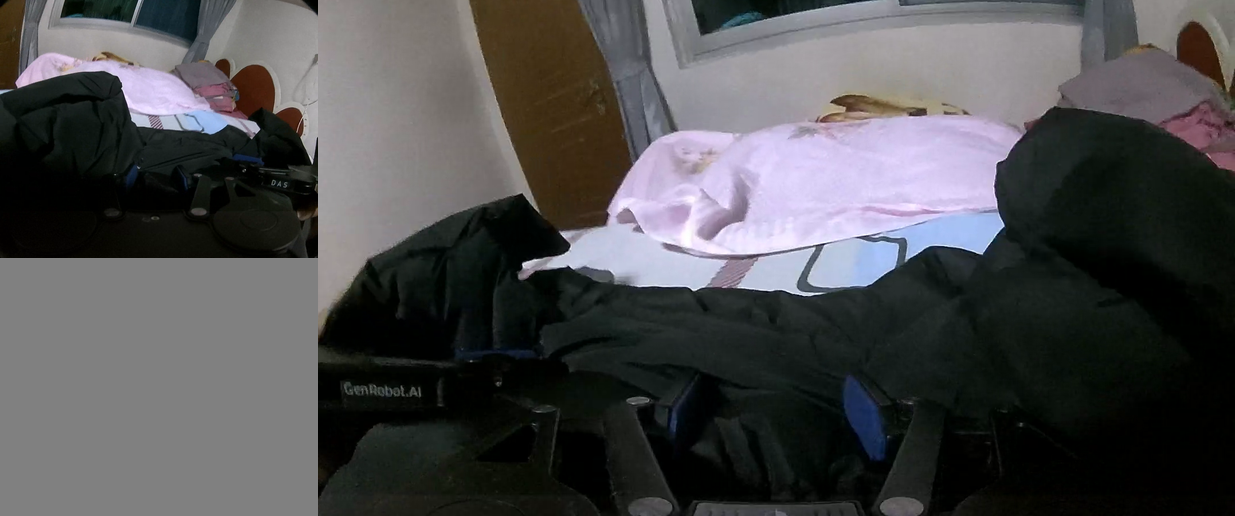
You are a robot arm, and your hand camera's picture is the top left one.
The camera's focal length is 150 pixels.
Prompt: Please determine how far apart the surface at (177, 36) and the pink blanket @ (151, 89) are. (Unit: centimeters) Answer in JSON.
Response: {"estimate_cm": 134.5}

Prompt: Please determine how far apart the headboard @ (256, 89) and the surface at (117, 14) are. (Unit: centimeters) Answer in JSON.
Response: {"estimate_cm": 154.4}

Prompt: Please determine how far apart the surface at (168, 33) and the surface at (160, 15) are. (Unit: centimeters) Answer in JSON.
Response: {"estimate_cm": 23.4}

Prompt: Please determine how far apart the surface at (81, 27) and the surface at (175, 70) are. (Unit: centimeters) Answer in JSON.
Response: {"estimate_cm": 109.9}

